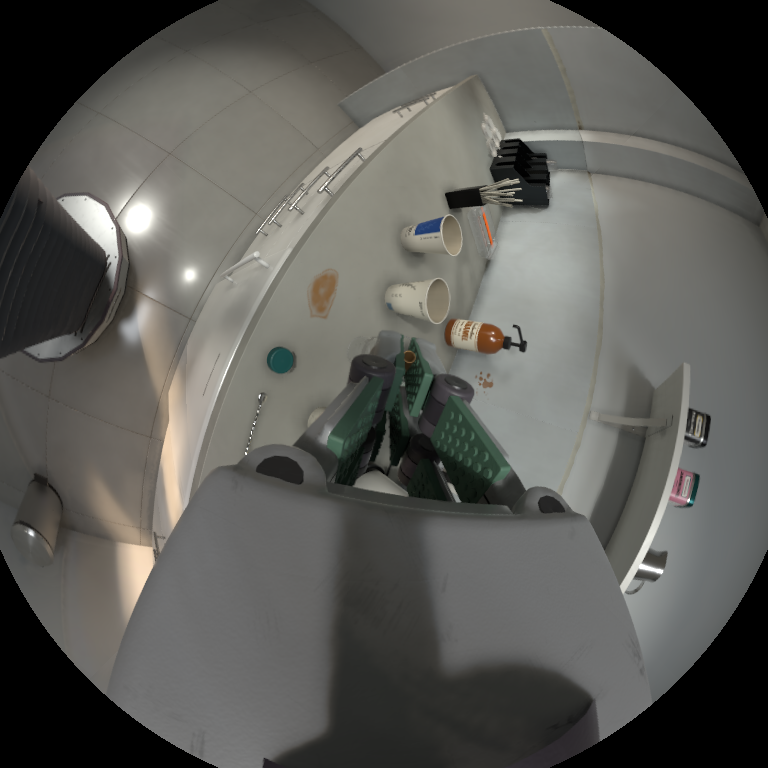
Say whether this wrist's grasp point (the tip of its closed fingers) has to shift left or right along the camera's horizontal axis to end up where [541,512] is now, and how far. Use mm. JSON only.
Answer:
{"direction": "right", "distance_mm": 27}

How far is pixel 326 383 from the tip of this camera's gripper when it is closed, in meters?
0.334

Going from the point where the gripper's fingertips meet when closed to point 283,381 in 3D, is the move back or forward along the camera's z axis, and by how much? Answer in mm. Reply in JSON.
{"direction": "forward", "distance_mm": 250}

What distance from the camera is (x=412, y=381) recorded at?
0.106 meters

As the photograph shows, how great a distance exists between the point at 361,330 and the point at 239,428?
0.281m

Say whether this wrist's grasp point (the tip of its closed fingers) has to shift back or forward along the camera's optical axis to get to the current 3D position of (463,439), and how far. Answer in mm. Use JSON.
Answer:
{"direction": "back", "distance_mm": 58}

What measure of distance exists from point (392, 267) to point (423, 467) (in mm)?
481

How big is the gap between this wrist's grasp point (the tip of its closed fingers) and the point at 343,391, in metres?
0.056

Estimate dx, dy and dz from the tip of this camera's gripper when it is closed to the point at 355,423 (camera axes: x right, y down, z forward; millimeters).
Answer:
(-13, 6, -72)

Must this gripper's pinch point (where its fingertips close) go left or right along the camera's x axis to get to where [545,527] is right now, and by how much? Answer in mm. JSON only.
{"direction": "right", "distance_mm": 24}

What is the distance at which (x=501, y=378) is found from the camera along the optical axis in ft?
2.233

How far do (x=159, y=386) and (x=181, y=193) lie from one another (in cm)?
89.1

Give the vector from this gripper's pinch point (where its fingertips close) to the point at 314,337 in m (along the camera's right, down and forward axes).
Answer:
(-0.121, -0.080, 0.272)

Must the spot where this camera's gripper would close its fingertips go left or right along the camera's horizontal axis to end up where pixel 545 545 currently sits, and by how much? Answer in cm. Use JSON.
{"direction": "right", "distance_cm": 2.2}

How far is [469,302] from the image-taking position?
783 mm

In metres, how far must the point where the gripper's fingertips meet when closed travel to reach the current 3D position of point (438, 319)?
0.382

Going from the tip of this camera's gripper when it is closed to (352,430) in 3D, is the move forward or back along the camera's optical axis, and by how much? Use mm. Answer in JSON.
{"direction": "back", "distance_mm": 73}

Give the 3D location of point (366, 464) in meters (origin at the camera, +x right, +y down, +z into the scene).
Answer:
(-0.008, 0.035, 0.105)

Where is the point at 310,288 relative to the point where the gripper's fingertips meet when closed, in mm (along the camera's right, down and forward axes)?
(-123, -155, 240)

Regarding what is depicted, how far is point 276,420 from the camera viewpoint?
0.385m
